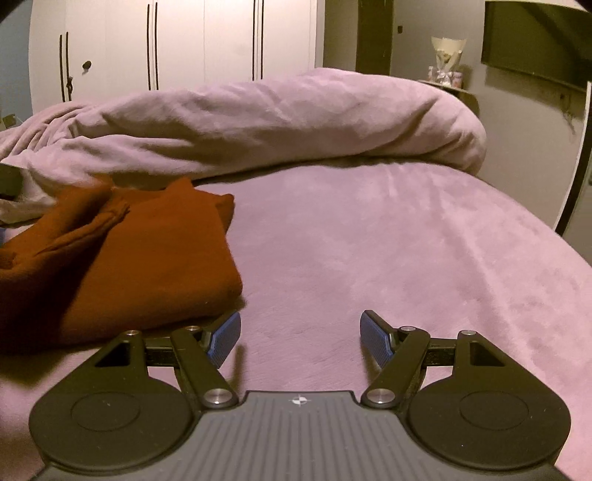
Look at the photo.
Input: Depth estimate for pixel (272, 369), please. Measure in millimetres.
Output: About 153 millimetres from the camera.
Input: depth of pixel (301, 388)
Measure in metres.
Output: The camera is 0.142 metres from pixel (301, 388).
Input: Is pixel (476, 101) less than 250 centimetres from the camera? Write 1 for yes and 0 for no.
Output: 1
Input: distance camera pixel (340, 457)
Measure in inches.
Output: About 1.5 inches from the camera.
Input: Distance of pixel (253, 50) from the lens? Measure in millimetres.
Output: 1646 millimetres, roughly.
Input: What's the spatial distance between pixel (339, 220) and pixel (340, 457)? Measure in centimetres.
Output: Around 27.0 centimetres, point to point.
